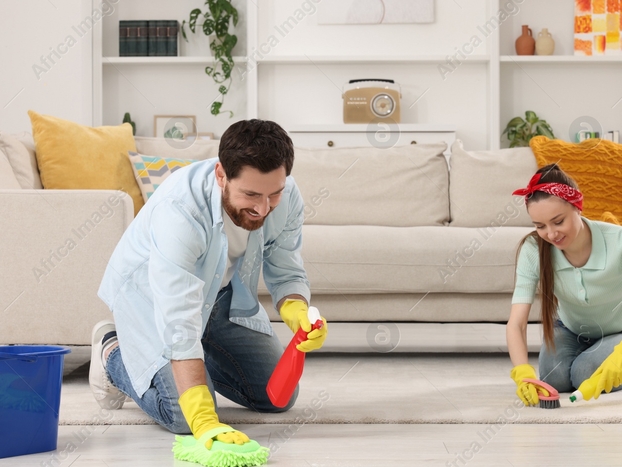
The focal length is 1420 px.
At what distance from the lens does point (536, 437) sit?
117 inches

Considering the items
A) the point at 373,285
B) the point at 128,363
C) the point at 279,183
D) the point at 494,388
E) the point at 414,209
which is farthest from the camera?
the point at 414,209

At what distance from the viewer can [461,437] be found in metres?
2.98

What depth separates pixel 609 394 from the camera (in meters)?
3.82

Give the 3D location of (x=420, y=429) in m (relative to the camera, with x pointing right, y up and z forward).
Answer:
(0.24, -0.43, 3.13)

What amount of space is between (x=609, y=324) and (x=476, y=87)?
4617 mm

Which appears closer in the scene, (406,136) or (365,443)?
(365,443)

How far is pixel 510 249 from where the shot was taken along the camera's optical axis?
4.96 meters

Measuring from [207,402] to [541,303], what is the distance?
56.0 inches

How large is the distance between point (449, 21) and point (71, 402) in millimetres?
5188

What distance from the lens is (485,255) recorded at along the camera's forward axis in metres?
4.92

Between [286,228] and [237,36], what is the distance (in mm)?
5258

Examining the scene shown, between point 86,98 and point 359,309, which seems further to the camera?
point 86,98

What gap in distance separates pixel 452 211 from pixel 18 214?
2415mm

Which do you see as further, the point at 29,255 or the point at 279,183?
the point at 29,255

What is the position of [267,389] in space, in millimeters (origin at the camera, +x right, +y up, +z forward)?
(-96, -343, 3120)

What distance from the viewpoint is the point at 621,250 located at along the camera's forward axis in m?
3.69

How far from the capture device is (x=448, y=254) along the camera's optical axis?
4.92 meters

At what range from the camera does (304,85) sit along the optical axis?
27.7 ft

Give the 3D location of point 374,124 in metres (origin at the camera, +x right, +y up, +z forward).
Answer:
(0.36, 0.62, 8.06)

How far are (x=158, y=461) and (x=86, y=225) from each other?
1.60m

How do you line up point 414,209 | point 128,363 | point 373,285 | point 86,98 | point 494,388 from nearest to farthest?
point 128,363
point 494,388
point 373,285
point 414,209
point 86,98

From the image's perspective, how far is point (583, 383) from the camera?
348cm
